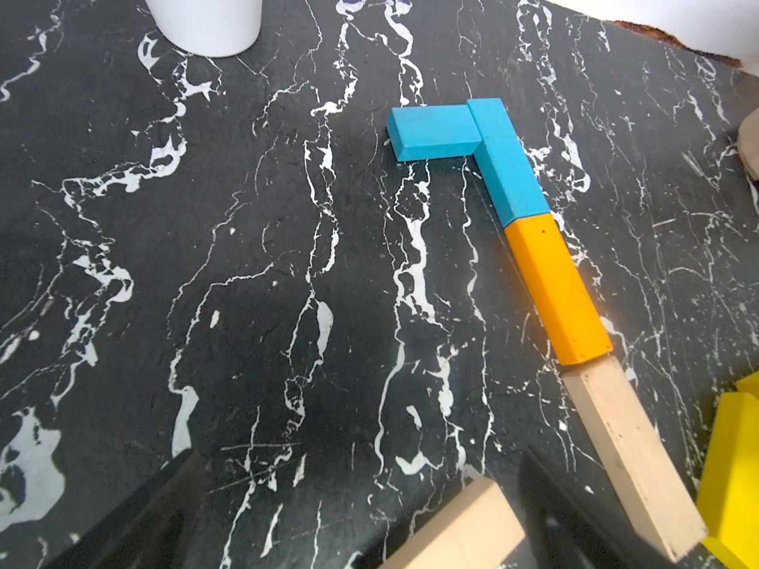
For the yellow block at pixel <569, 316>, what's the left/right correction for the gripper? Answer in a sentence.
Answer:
With respect to the gripper tips, the lateral displacement of the yellow block at pixel <569, 316> is 119 millimetres right.
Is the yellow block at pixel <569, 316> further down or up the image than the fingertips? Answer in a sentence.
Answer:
In the image, the yellow block at pixel <569, 316> appears further up.
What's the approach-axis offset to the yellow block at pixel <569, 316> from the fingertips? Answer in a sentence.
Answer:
Only counting the approach direction, the yellow block at pixel <569, 316> is forward of the fingertip plane by 96 millimetres.
